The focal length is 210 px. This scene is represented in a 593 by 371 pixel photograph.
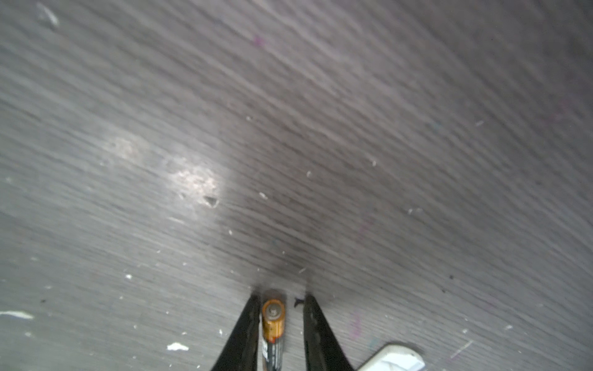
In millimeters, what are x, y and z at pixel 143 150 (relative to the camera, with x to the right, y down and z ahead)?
(-44, -11, 65)

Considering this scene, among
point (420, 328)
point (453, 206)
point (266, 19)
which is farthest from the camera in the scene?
point (420, 328)

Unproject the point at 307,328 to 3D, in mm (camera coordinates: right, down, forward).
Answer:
(9, 50, 79)

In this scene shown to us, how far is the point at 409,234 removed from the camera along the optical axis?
0.081 metres

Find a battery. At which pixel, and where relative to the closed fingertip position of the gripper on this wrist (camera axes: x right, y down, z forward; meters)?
(272, 317), offset (-0.003, 0.004, -0.002)

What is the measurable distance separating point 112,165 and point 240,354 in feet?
0.225

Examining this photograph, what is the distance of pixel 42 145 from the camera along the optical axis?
64 millimetres

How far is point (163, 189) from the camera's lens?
71mm

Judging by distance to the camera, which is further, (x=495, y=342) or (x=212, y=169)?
(x=495, y=342)

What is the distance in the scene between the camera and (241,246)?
8.2cm

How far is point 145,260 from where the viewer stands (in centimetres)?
8.4

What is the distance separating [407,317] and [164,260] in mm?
116

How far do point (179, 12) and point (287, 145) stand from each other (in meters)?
0.041

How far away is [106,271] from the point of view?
87 mm

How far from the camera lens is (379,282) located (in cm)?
9.1

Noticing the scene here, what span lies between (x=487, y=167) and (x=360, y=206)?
0.140ft

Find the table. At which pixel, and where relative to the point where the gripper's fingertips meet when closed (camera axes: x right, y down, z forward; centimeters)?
(320, 128), offset (1.2, -6.7, -3.1)

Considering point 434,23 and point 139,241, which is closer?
point 434,23

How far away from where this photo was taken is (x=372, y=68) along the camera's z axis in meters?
0.057
